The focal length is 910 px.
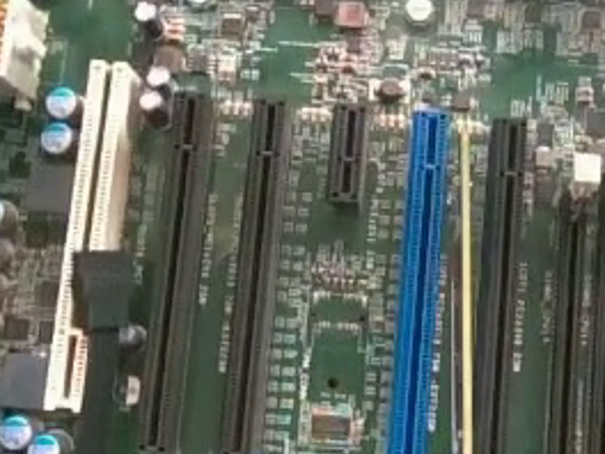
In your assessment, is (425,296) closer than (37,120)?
Yes

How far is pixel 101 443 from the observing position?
8.78 inches

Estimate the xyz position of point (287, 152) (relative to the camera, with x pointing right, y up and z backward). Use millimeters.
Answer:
(-3, 19, -233)

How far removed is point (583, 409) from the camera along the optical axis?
8.66 inches

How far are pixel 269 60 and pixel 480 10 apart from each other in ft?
0.19

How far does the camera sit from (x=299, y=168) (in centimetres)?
23.8

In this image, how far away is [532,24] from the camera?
0.776ft

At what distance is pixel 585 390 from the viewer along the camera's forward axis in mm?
221

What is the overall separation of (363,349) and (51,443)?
0.256 ft

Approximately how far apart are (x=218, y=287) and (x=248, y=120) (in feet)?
0.14

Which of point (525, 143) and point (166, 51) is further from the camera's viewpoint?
point (166, 51)

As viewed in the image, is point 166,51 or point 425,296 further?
point 166,51

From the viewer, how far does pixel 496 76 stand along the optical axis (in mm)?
236

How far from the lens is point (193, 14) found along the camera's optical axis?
9.67 inches

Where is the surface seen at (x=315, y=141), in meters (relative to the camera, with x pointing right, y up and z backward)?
(0.004, 0.023, -0.238)

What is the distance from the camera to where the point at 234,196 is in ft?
0.78

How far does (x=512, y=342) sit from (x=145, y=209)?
10.0 centimetres
